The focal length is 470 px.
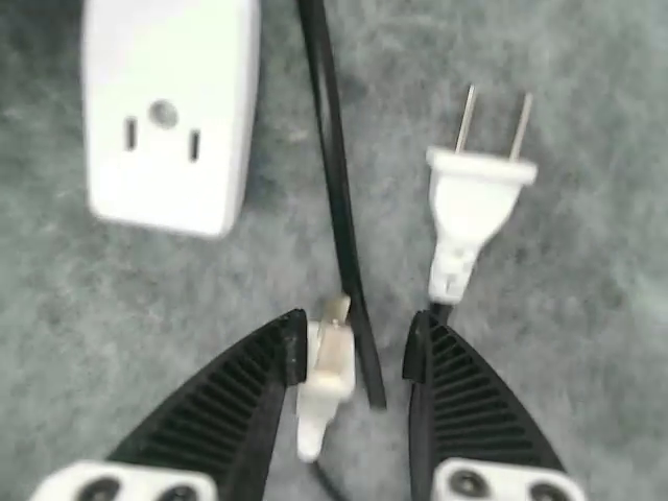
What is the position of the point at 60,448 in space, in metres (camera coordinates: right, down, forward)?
(-0.087, 0.061, 0.145)

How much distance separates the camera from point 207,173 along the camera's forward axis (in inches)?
3.66

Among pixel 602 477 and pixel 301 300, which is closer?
pixel 301 300

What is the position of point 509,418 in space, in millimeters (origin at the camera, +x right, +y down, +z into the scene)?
(32, 32, 90)

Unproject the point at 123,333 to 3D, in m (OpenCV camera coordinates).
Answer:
(-0.061, 0.023, 0.130)

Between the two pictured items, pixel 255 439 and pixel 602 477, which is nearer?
pixel 255 439

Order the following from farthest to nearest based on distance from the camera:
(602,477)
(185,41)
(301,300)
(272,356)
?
1. (602,477)
2. (301,300)
3. (272,356)
4. (185,41)

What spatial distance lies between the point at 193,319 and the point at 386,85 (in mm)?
80

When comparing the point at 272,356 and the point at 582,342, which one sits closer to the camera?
the point at 272,356

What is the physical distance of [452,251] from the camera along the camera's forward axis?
0.378 ft

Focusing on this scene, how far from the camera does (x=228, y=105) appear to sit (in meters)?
0.087

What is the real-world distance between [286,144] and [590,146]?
0.074m

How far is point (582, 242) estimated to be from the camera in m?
0.126

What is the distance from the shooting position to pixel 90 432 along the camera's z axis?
0.143 m

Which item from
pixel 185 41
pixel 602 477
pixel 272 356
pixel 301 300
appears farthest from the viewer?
pixel 602 477

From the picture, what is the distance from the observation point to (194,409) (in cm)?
8.7

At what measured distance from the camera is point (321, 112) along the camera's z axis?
106 millimetres

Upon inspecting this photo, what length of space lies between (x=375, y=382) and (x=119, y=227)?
0.267 feet

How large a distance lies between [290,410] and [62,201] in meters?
0.085

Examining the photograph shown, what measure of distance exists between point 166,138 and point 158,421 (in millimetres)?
52

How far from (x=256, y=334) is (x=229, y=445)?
3.2 centimetres

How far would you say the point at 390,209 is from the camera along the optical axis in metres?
0.120

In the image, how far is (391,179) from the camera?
11.7cm
